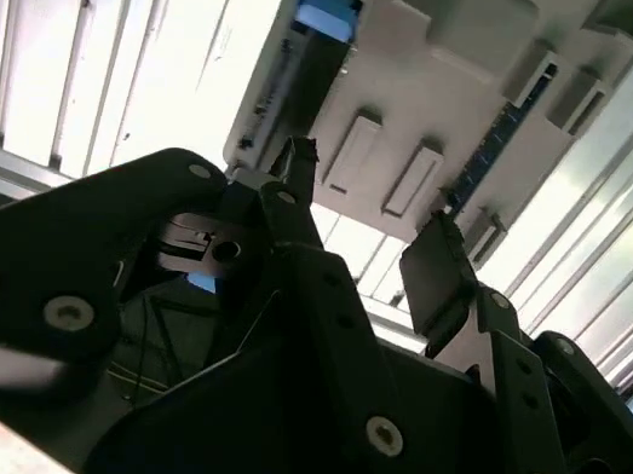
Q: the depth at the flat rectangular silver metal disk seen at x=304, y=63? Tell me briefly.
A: That's 157 mm.
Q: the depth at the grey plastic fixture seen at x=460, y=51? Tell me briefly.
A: Somewhere near 160 mm.
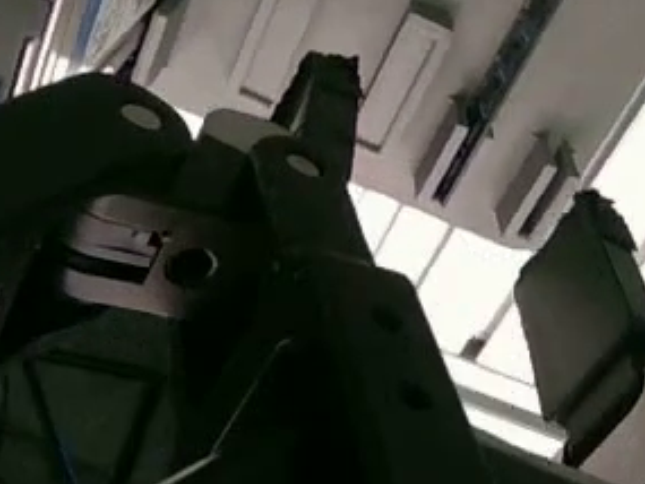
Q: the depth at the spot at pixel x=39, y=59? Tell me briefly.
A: That's 187 mm.
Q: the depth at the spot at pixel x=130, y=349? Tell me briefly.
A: Somewhere near 1408 mm.
